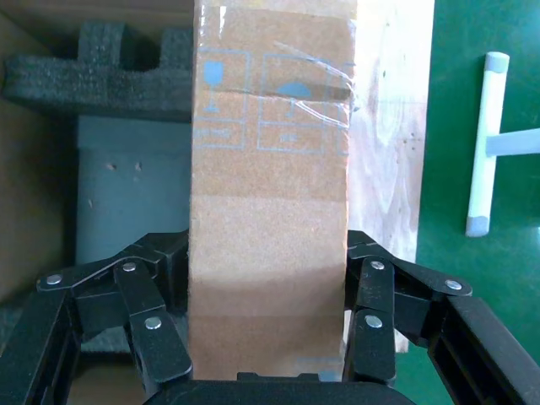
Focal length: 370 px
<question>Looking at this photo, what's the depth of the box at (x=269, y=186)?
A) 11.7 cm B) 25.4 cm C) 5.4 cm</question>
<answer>A</answer>
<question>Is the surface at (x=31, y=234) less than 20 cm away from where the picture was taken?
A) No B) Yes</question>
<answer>A</answer>
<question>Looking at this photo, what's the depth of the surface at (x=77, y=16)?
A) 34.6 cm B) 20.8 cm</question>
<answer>A</answer>
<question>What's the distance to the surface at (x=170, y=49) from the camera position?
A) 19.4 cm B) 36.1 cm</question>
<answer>B</answer>
